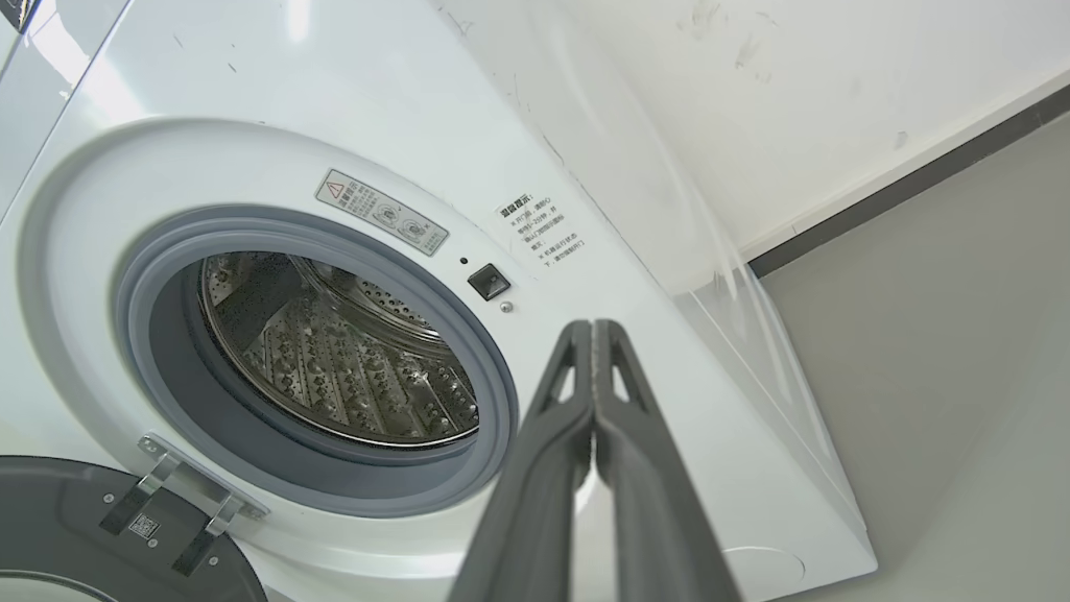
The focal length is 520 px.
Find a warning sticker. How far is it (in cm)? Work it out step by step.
Location: (343, 193)
Edges: (323, 182), (441, 242)
Apparent size = sqrt((441 - 323)**2 + (242 - 182)**2) = 132 px
True size ~ 8.2 cm
Depth = focal length * true size / apparent size = 520 * 8.2 / 132 = 32.3 cm
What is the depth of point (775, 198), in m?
0.906
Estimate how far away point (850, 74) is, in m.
0.778
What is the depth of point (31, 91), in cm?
29.0
